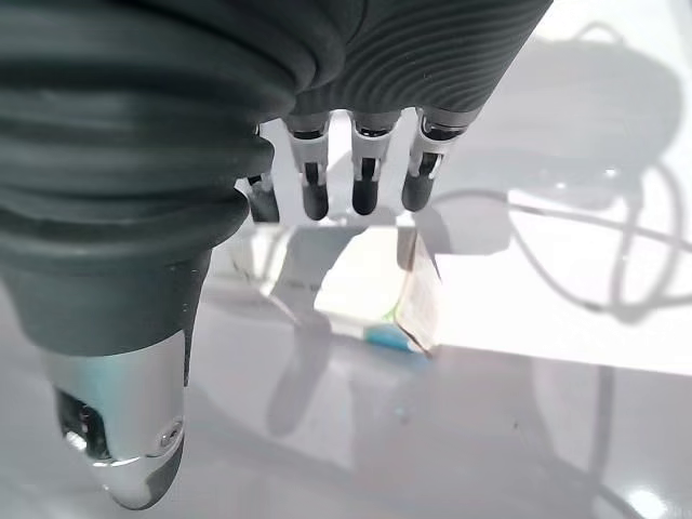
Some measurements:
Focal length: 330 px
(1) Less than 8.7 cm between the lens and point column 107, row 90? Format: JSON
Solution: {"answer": true}
